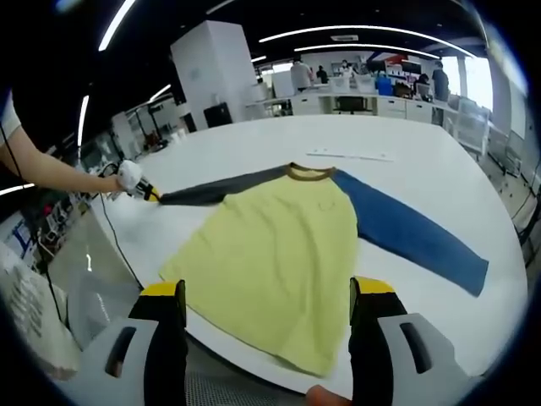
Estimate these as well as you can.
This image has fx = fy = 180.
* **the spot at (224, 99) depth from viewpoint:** 254 cm
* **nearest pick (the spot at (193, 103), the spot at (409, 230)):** The spot at (409, 230)
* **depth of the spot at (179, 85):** 264 cm
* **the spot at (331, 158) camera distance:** 51 cm
